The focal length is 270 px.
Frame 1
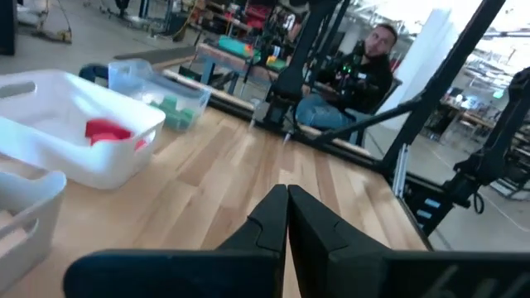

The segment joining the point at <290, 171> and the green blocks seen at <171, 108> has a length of 0.9 ft.
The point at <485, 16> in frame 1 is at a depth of 2.0 ft.
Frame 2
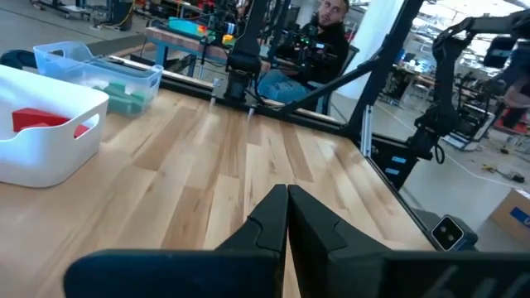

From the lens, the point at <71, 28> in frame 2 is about 13.3 ft away.
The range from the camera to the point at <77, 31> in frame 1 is 12.7 ft.
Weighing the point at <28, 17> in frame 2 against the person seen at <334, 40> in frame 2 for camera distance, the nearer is the person seen at <334, 40> in frame 2.
